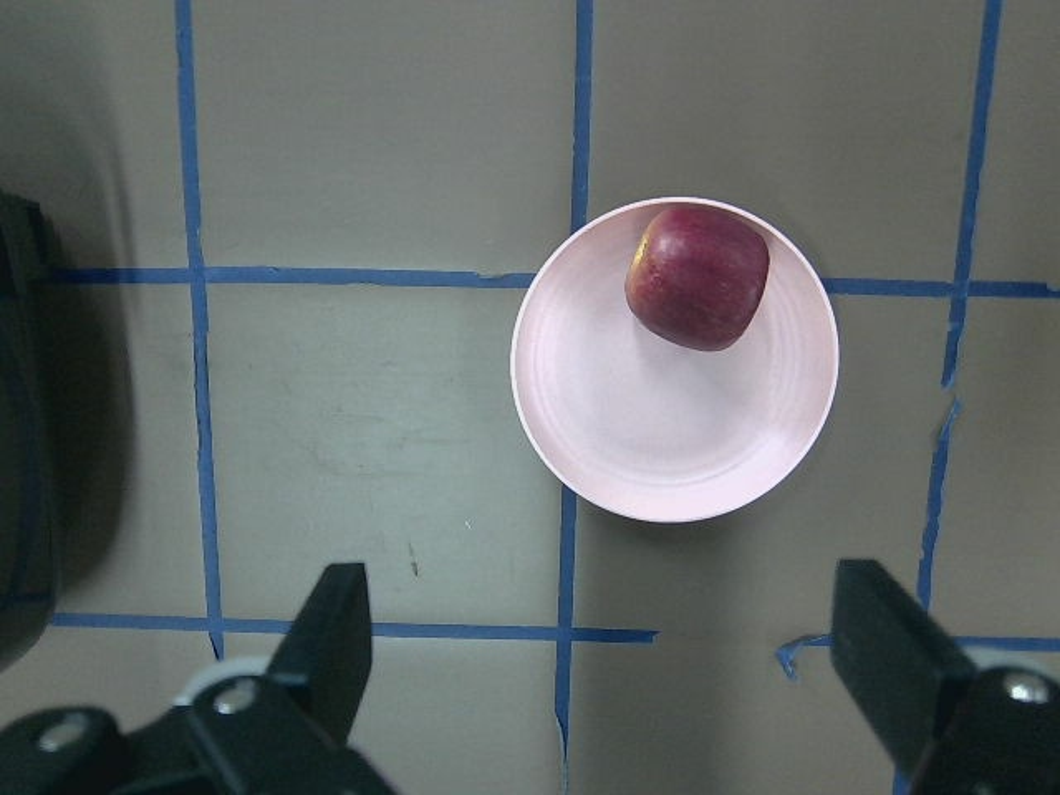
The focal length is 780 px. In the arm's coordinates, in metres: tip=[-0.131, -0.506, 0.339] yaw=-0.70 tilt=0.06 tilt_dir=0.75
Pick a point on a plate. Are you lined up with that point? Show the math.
Plate: pixel (664, 431)
Going straight down, the gripper lands at: (570, 378)
Offset right in the picture ≈ 0.060 m
Offset up in the picture ≈ -0.036 m
Picture right, in the arm's axes = (cos(yaw), sin(yaw)) = (cos(-0.70), sin(-0.70)) = (0.765, -0.644)
Picture up, in the arm's axes = (-sin(yaw), cos(yaw)) = (0.644, 0.765)
Move = offset right × picture right + offset up × picture up = 0.060 × (0.765, -0.644) + (-0.036) × (0.644, 0.765) = (0.023, -0.066) m
New position = tip + move = (-0.131, -0.506) + (0.023, -0.066) = (-0.108, -0.572) m
Length of the move = √(0.023² + (-0.066)²) = 0.070 m
Lined up (within 0.02 m)? 0.070 ≥ 0.02, so no
